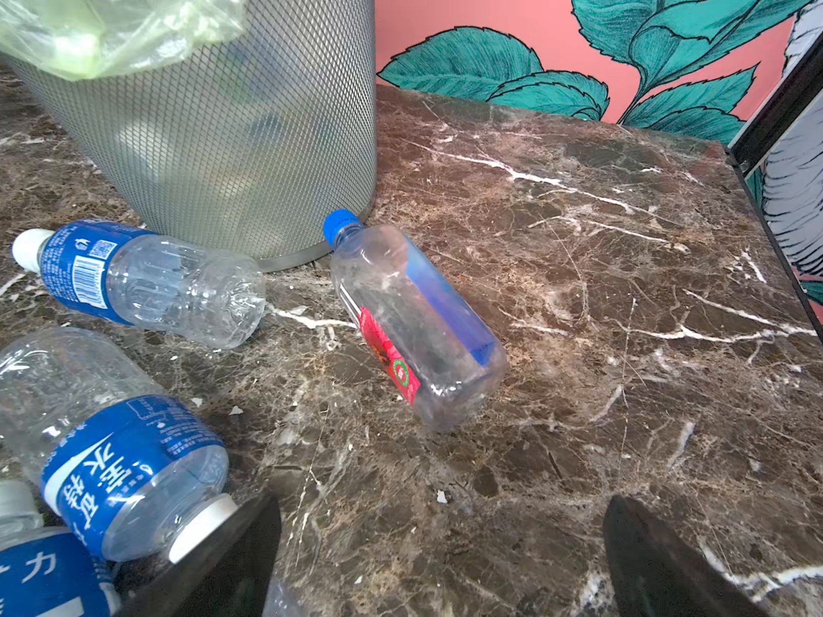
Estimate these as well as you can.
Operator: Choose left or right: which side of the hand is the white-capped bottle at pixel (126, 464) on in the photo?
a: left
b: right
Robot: a
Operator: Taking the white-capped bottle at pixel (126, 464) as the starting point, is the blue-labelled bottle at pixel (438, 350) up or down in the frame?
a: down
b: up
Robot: b
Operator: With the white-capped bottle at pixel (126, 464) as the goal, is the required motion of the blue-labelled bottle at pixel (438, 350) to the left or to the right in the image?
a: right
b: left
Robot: b
